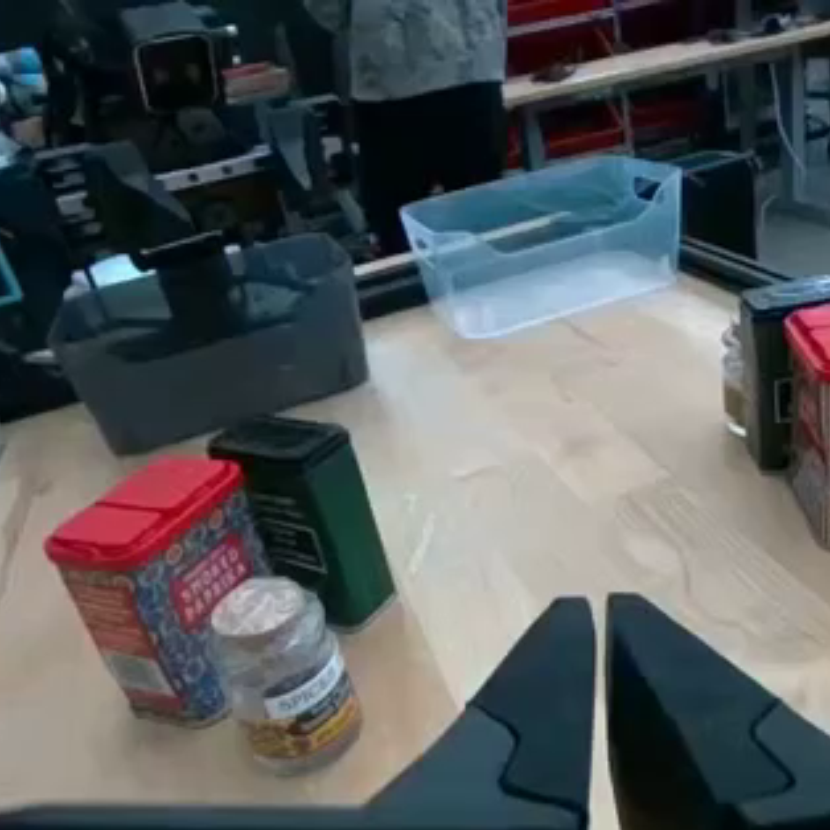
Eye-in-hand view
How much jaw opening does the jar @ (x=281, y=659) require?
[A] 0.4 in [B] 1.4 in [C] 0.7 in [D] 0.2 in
[B] 1.4 in

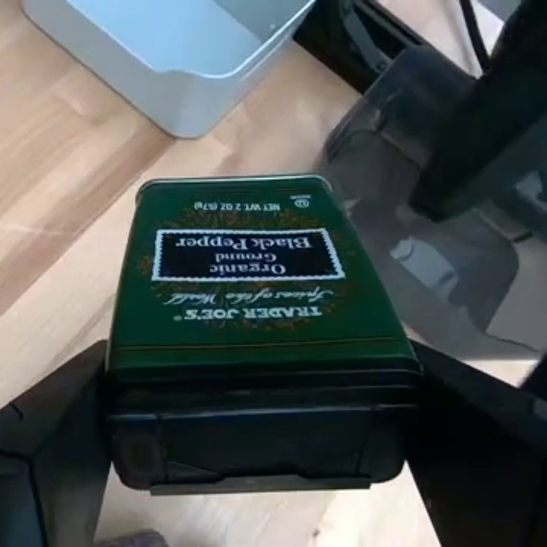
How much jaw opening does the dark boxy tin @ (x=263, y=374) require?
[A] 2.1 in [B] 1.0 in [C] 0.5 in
[A] 2.1 in

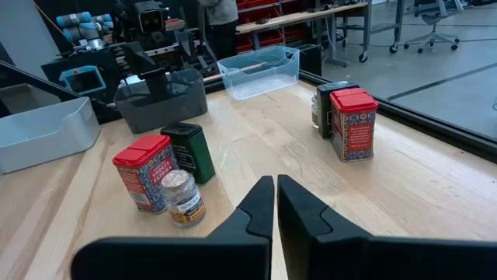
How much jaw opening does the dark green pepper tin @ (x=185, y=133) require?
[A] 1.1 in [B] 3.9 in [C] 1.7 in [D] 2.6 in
[C] 1.7 in

